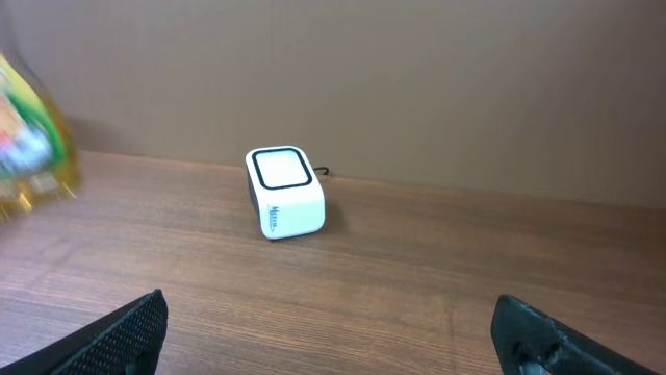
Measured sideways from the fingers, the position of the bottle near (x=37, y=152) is one hundred seventy-four millimetres left.
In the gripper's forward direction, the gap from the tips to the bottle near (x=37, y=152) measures one hundred sixteen millimetres.
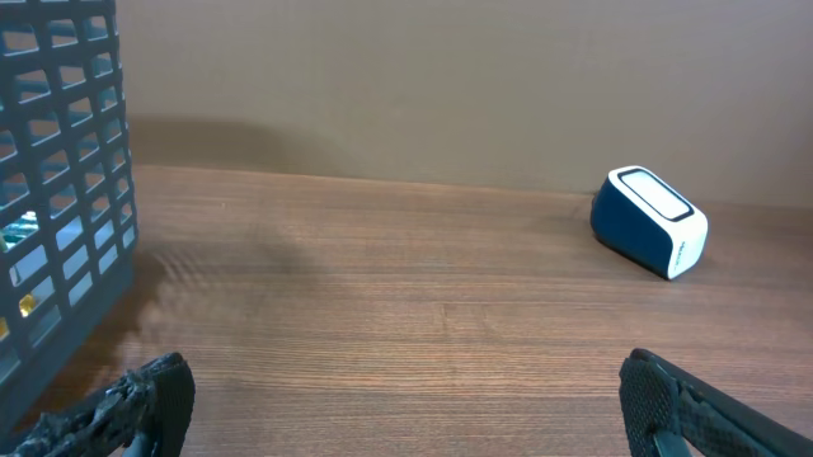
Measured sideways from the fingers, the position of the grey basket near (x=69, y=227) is two hundred twenty-eight millimetres left.
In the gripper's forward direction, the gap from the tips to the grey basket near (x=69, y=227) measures one hundred seventy-six millimetres.
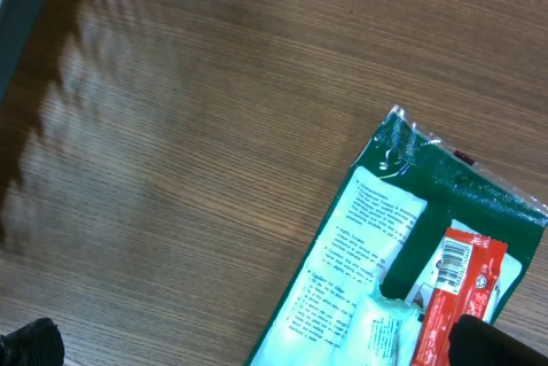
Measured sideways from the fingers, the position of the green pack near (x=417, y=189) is one hundred nine millimetres right.
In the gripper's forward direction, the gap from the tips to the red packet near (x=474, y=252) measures one hundred fourteen millimetres.
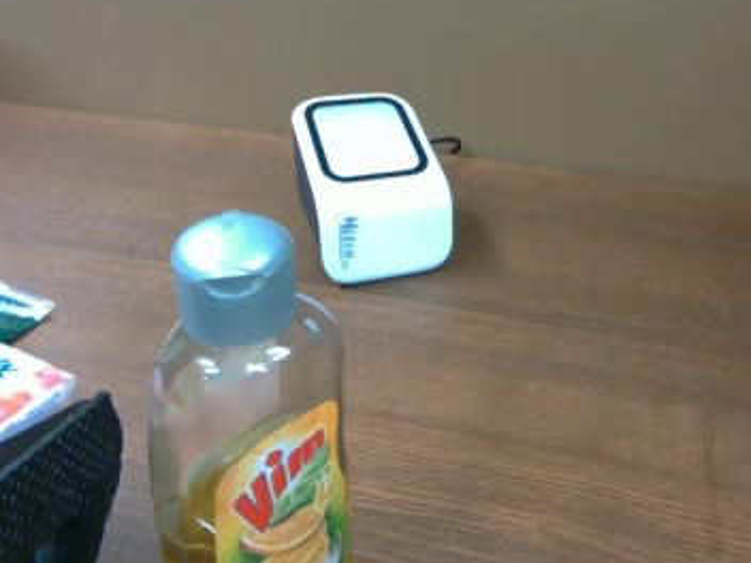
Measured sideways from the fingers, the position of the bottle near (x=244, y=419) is fifty-seven millimetres left.
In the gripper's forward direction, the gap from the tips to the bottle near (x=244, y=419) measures seventy-two millimetres.
